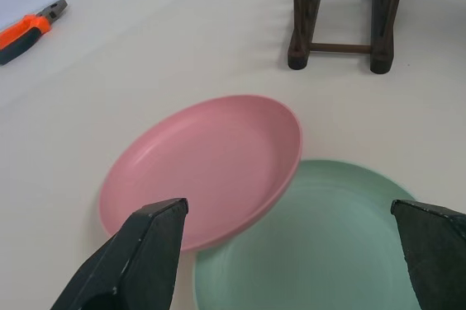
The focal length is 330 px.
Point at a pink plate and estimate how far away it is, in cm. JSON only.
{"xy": [225, 153], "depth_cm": 31.9}
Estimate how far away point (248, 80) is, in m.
0.383
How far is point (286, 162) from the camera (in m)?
0.281
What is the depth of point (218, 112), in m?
0.344
